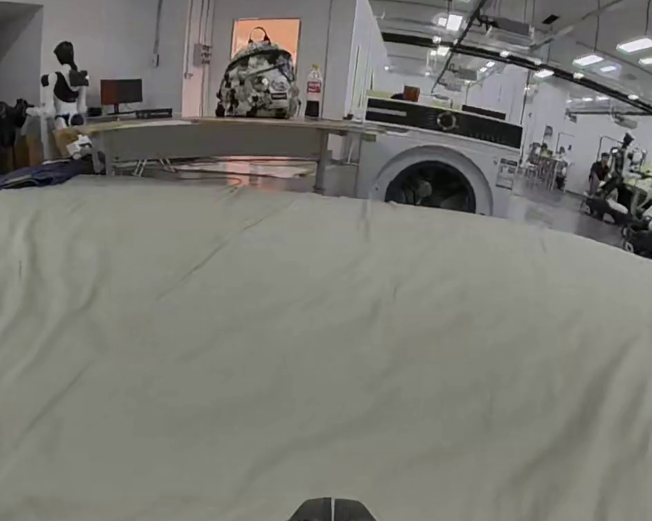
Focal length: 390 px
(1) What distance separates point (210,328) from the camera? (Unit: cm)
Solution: 34.3
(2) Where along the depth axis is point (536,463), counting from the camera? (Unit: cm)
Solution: 21.9
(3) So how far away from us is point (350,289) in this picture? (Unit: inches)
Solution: 17.3
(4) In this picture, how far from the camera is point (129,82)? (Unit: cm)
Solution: 496.3
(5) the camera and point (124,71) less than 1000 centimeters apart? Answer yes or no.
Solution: yes
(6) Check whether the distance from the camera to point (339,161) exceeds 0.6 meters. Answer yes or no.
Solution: yes
